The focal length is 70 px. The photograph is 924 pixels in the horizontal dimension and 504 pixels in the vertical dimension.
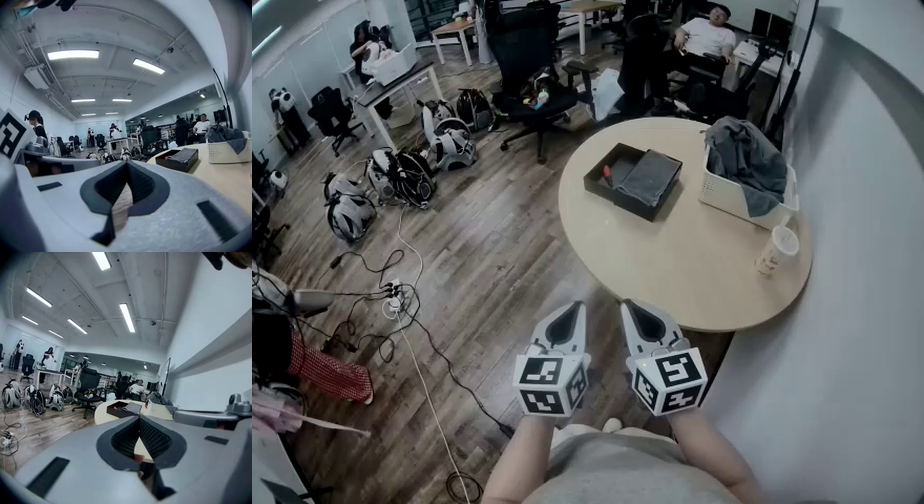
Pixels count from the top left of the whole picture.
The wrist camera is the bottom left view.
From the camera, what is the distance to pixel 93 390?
184.3 centimetres

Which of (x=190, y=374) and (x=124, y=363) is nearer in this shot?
(x=190, y=374)

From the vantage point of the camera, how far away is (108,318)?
2713 millimetres

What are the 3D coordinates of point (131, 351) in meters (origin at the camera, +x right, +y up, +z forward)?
(0.267, 1.338, 3.633)

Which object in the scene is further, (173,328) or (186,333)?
(173,328)

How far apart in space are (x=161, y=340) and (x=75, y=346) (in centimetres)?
573.6

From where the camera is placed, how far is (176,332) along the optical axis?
1.52m

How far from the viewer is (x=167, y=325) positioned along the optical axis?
1.85m

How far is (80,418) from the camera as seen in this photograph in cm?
136.5

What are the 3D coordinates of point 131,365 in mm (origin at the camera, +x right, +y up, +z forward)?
(321, 835, 4683)

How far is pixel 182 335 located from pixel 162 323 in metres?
1.19

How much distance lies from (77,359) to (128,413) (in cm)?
643.3

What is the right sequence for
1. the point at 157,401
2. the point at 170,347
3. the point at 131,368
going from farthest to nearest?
the point at 131,368
the point at 170,347
the point at 157,401

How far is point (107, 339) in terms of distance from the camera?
13.555 ft

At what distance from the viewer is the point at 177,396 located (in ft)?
3.78

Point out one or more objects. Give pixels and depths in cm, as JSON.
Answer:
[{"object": "box", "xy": [121, 410], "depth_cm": 51.8}]

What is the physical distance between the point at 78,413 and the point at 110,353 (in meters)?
3.31

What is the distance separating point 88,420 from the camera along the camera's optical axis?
1419 millimetres
